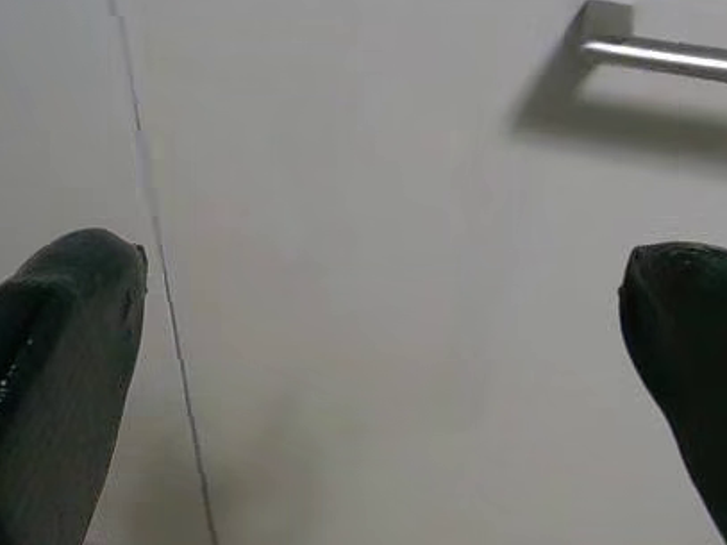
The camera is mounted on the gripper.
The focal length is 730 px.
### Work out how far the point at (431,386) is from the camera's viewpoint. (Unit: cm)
Around 40.6 cm

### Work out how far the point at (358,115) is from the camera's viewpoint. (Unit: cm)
Around 29.6 cm

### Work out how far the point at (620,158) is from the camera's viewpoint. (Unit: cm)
Around 27.6 cm

